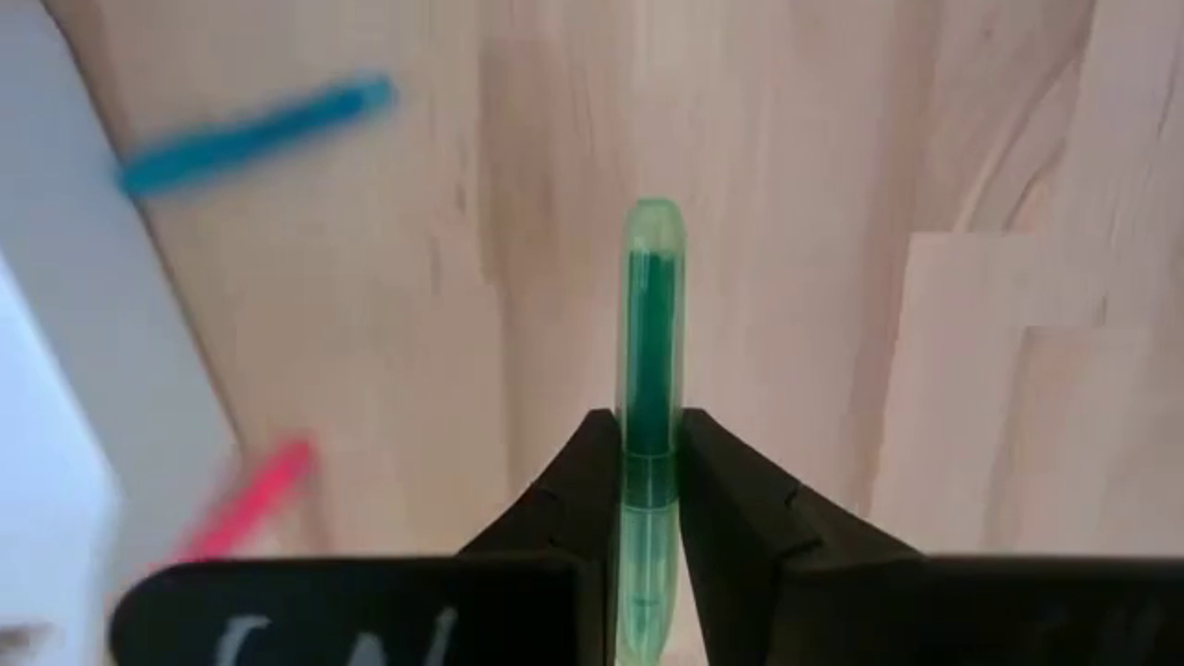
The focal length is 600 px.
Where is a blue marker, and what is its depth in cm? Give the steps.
Location: (195, 156)
Edge pixels: (121, 180), (394, 92)
Size in pixels = sqrt((394 - 121)**2 + (180 - 92)**2) = 287 px
True size ~ 9.0 cm
Depth = focal length * true size / size in pixels = 600 * 9.0 / 287 = 18.8 cm
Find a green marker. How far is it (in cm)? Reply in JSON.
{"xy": [648, 372], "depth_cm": 10.0}
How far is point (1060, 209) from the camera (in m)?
0.20
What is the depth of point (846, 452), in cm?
22.5
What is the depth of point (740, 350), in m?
0.21
